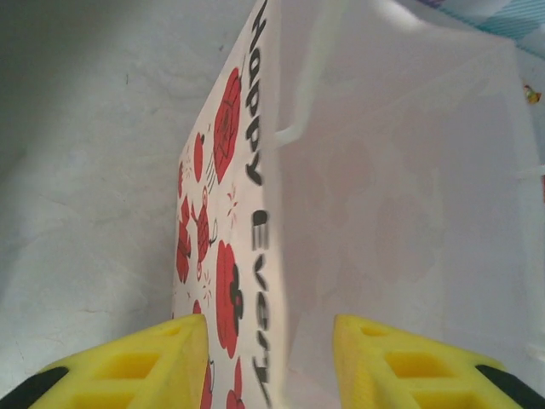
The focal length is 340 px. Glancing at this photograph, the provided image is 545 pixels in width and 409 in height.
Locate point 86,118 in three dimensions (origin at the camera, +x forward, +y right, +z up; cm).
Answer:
(32.6, -17.8, 8.5)

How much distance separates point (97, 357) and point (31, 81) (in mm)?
344

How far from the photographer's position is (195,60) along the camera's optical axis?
1.225 ft

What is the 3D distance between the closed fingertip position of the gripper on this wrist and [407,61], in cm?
14.8

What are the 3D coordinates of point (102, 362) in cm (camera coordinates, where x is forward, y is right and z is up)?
(6.6, -3.3, -3.1)

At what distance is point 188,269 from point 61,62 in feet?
0.81

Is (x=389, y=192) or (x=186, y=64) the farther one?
(x=186, y=64)

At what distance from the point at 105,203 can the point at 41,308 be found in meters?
0.11

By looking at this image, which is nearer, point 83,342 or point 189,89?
point 83,342

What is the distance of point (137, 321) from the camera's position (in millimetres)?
315

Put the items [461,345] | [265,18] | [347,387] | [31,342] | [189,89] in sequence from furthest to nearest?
[189,89] > [31,342] > [461,345] > [265,18] > [347,387]

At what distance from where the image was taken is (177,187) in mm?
346

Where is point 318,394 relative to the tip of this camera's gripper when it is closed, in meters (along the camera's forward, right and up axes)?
(0.249, 0.051, -0.159)

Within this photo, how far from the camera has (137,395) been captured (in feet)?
0.18

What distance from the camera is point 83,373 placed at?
6.1 cm

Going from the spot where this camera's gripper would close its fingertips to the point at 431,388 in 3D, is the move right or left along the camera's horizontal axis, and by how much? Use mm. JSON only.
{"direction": "right", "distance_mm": 28}

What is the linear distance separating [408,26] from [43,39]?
34.2cm

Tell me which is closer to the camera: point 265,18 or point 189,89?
point 265,18

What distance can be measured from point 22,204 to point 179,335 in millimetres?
299

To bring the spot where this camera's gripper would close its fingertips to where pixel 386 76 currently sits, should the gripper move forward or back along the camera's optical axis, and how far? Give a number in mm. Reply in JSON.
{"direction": "forward", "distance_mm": 88}

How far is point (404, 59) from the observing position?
0.543ft

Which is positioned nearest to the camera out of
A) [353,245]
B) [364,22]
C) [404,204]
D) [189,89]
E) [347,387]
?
[347,387]

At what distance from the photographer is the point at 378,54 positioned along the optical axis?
0.16m

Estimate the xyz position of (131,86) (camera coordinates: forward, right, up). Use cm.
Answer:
(34.5, -14.1, 12.4)

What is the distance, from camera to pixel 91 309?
30.4cm

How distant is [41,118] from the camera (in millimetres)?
312

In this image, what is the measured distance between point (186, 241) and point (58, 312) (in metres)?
0.14
